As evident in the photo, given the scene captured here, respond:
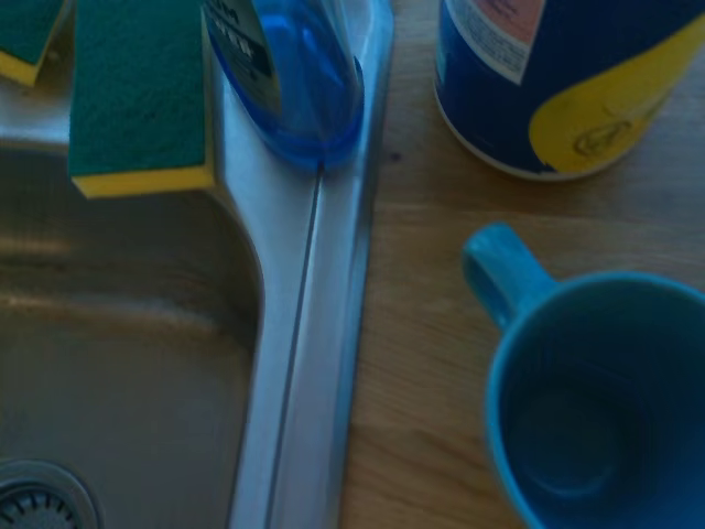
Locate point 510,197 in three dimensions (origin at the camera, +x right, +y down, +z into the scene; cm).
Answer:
(6.4, -3.0, 28.4)

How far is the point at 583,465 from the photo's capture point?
0.25 meters

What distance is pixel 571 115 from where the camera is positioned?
0.728ft

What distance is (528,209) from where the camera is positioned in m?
0.28

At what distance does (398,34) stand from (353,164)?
0.08 metres

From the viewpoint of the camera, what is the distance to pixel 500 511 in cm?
25.0

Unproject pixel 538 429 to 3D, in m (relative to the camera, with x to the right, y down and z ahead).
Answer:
(0.067, 0.062, 0.254)

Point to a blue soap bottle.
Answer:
(288, 72)

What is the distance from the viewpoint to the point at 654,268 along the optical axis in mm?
271

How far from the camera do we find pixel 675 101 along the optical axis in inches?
11.52

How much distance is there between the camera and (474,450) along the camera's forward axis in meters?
0.26

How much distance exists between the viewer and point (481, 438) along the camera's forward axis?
0.26 meters

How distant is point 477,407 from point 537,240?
7.4 centimetres
